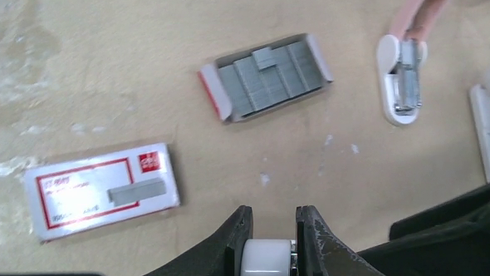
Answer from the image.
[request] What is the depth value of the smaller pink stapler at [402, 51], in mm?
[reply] 259 mm
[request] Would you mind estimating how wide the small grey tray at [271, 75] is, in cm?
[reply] 4.1 cm
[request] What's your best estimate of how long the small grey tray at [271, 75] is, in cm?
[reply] 7.9 cm
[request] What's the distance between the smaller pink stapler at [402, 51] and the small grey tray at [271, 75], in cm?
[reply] 9.8 cm
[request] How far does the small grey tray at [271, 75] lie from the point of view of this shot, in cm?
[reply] 23.6 cm
